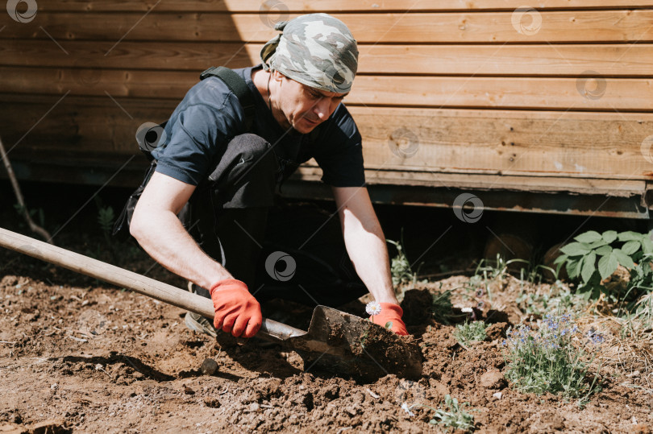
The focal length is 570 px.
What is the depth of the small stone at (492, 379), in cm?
245.7
